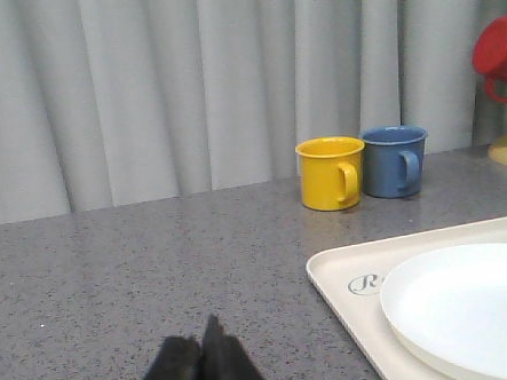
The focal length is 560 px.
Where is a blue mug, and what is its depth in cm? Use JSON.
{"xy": [394, 148], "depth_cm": 62.6}
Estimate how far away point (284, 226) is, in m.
0.624
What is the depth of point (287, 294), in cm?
48.6
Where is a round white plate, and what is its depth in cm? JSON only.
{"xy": [478, 309], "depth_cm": 42.2}
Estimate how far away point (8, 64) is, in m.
0.661
